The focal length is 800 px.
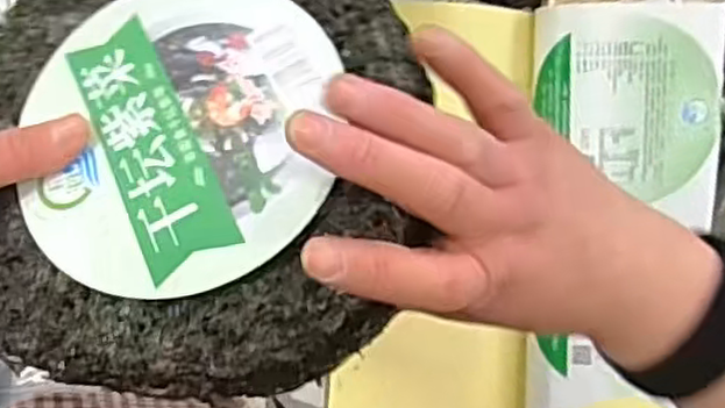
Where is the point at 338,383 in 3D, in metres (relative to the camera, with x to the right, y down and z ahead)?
(-0.026, 0.153, 0.718)

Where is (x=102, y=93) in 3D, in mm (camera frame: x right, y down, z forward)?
(-109, -46, 322)

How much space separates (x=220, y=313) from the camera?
0.285 metres

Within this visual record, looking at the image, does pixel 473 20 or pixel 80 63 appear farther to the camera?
pixel 473 20

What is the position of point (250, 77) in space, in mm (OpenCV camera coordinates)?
(-45, -50, 314)

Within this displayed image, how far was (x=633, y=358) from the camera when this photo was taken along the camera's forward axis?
0.373m

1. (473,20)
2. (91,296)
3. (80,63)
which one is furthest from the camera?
(473,20)

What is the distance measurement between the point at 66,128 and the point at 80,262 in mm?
56

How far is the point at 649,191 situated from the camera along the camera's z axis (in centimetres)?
73.6

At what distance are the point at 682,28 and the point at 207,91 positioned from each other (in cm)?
52.6

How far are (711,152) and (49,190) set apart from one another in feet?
1.959

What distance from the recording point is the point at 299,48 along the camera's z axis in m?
0.315

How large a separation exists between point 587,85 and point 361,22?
0.443 meters

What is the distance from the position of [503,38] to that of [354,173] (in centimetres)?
49.5

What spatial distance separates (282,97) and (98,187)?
82 millimetres

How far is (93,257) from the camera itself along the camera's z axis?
0.968 ft

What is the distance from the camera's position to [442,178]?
0.923 ft

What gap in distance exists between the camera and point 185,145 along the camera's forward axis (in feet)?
1.010

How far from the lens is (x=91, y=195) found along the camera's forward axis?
30.7 cm

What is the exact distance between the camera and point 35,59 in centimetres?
33.5

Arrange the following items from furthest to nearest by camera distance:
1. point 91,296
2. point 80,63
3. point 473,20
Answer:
1. point 473,20
2. point 80,63
3. point 91,296

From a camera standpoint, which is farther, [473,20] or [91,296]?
[473,20]
